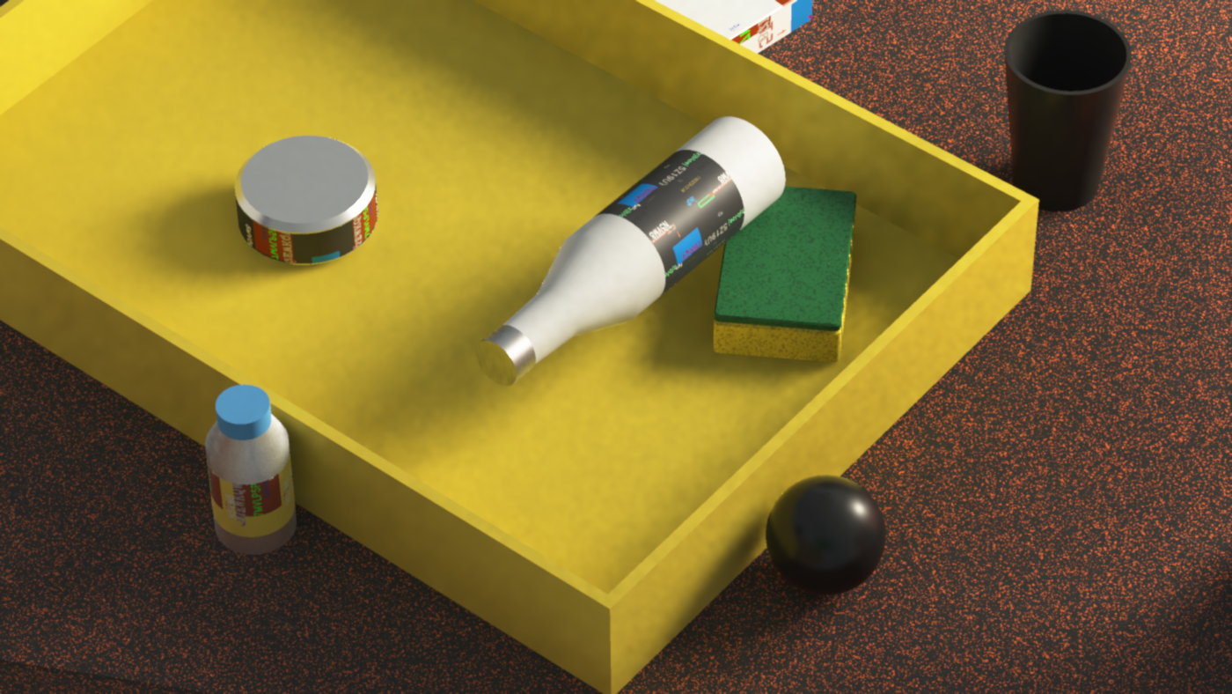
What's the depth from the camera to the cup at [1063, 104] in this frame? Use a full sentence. The cup at [1063, 104] sits 2.39m from the camera.
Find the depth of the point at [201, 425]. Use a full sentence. The range from the camera to the point at [201, 425] is 2.33m.
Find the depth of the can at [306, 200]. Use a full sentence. Measured from the camera, the can at [306, 200] is 2.43m away.
